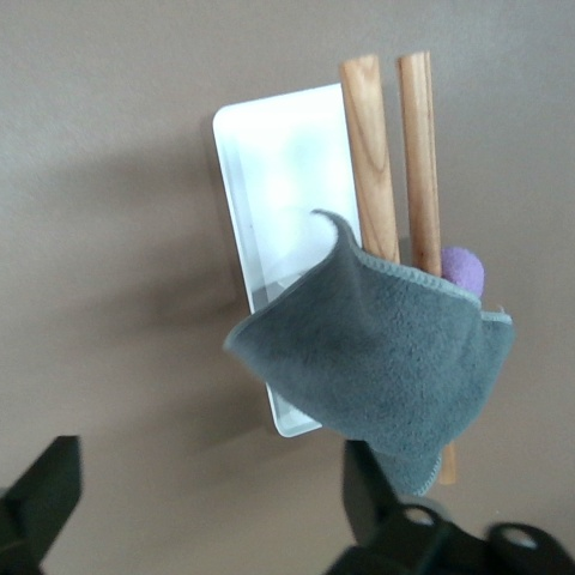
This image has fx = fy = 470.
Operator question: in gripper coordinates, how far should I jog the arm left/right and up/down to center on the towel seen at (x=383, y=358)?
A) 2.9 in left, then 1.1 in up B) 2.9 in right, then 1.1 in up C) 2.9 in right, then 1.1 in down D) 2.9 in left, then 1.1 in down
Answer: B) 2.9 in right, then 1.1 in up
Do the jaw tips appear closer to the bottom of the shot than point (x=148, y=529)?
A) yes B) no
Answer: B) no
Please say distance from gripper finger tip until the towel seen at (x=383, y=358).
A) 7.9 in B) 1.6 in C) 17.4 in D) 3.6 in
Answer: D) 3.6 in
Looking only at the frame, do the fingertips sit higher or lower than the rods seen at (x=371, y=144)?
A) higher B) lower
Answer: B) lower
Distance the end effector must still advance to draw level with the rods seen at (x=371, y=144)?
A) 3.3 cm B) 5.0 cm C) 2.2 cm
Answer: A) 3.3 cm
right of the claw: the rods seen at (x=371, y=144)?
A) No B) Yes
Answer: B) Yes
